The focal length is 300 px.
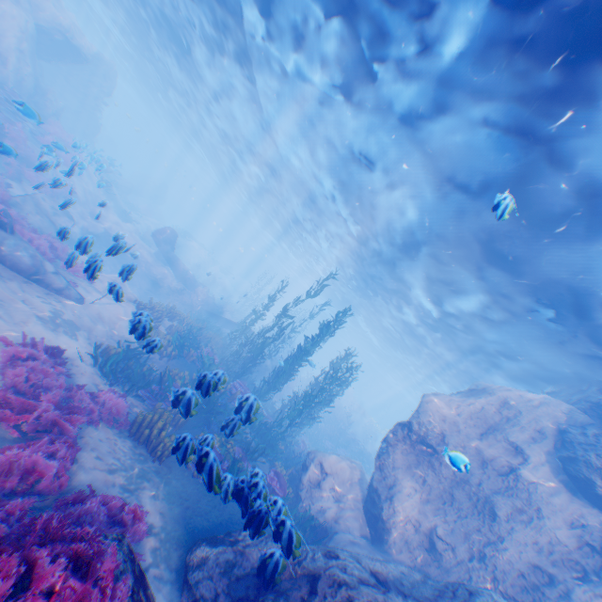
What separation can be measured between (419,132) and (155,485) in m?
12.5

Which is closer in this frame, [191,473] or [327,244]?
[191,473]

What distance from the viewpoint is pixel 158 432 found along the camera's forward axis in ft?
27.5

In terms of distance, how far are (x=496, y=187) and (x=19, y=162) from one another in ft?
76.5

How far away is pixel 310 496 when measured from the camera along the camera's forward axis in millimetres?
10500

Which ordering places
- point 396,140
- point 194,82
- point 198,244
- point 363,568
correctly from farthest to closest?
1. point 198,244
2. point 194,82
3. point 396,140
4. point 363,568

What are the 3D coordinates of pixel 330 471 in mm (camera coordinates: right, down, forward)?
(1091, 6283, 11078)

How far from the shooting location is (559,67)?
606 cm

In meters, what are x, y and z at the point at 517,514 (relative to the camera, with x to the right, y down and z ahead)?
(6.47, 6.39, 8.98)

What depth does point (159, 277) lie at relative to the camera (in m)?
23.4

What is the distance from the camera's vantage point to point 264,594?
207 inches

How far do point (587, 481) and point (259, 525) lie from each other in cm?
1035

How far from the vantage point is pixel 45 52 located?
21578mm

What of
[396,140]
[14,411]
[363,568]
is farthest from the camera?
[396,140]

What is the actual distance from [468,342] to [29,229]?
23320 millimetres

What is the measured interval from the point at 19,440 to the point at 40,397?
2.91 ft

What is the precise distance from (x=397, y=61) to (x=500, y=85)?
314 centimetres

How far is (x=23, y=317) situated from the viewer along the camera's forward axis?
8.45 m

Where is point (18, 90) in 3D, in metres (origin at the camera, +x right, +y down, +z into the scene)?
(-17.24, -12.82, 18.36)

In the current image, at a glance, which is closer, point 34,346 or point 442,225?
point 34,346

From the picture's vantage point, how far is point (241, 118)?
21672 mm

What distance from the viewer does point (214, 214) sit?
67375 mm

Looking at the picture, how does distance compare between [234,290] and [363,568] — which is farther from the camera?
[234,290]
